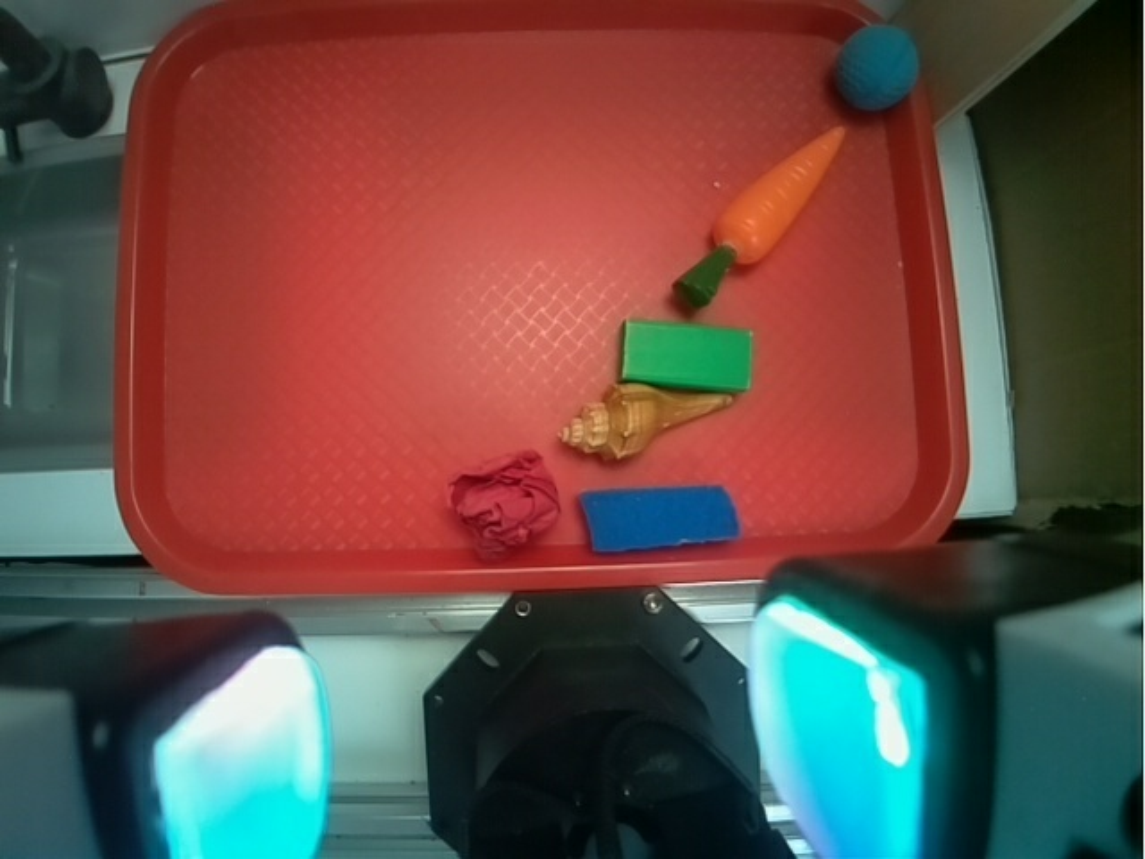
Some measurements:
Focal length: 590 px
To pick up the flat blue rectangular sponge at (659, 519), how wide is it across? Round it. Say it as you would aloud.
Three centimetres.
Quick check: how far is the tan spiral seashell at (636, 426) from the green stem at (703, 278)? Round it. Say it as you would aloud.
Eight centimetres.
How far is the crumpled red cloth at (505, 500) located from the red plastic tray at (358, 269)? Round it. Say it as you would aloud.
Fourteen centimetres.
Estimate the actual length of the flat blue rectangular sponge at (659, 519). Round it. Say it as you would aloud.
Seven centimetres.
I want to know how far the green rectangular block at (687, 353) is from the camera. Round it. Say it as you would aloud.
Twenty-seven centimetres.
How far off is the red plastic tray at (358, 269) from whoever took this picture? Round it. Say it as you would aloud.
Twenty-nine centimetres.
